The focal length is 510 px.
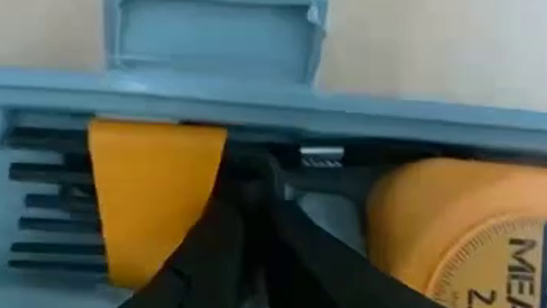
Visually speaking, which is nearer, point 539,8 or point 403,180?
point 403,180

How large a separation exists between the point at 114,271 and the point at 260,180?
3.5cm

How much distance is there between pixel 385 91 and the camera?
0.125 meters

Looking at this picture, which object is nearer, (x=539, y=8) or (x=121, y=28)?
(x=121, y=28)

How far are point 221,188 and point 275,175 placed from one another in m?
0.011

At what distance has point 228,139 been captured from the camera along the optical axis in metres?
0.104

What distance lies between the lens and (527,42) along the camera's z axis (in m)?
0.128

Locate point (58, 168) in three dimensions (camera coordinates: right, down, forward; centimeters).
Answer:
(-4.7, 0.3, 10.7)

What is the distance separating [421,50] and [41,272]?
0.334ft

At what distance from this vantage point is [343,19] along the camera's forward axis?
0.124 metres

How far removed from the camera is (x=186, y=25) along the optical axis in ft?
0.313

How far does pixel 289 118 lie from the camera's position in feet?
0.326

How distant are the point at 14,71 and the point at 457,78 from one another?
0.326ft

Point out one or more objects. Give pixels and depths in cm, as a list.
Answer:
- round orange tape measure (525,260): 9.6 cm
- orange holder (153,200): 10.0 cm

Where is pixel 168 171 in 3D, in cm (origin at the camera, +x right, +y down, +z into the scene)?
(-2.1, 0.3, 9.9)

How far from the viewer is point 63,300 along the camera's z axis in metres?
0.109

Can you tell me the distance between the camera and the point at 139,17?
95 millimetres
